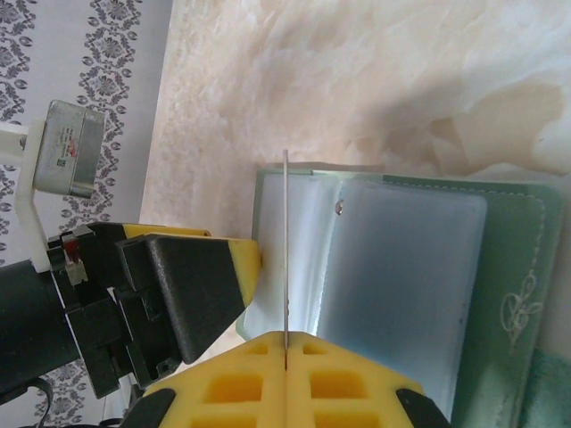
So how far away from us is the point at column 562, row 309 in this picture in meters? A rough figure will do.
It's roughly 0.09 meters from the lens.

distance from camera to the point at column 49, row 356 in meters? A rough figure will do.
The camera is 0.16 meters from the point at column 49, row 356.

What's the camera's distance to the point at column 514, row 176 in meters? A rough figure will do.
I'd estimate 0.10 meters.

